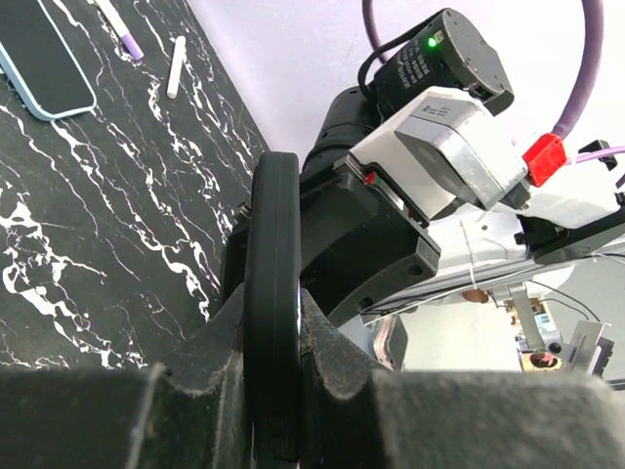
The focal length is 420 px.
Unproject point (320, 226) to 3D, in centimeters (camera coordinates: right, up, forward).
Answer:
(0.4, 0.4, 20.7)

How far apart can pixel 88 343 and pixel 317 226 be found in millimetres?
248

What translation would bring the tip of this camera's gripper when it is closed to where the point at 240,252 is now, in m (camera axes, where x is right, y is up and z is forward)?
(-0.026, 0.009, 0.085)

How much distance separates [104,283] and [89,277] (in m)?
0.016

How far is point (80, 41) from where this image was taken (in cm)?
43.2

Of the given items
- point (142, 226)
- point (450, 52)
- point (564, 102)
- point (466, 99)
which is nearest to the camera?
point (466, 99)

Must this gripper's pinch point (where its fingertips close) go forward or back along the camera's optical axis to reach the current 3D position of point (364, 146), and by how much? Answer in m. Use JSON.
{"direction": "forward", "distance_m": 0.066}

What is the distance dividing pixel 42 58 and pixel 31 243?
0.179 m

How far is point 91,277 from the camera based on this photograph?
0.358 meters

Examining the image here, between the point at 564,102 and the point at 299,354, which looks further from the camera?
the point at 564,102

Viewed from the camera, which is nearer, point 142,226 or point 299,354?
point 299,354

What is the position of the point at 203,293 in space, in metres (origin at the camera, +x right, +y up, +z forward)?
(-0.128, -0.069, 0.488)

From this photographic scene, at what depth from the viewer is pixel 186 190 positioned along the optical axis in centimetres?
51.9

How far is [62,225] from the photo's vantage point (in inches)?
13.70

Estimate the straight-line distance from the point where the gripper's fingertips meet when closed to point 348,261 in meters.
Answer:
0.098

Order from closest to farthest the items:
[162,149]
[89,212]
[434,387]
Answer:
[434,387]
[89,212]
[162,149]

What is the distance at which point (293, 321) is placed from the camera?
83mm

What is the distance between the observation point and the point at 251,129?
2.428ft

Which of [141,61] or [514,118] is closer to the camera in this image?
[141,61]

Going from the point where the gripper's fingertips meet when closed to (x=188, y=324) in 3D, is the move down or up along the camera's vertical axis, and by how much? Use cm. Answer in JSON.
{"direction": "down", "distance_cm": 8.0}

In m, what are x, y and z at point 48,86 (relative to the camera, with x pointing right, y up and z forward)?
(-0.240, 0.135, 0.365)

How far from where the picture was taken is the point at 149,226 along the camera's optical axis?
1.454 feet

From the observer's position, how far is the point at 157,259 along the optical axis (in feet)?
1.438

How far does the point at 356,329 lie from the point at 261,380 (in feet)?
2.671

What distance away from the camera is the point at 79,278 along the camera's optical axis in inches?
13.66

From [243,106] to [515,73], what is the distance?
0.442 m
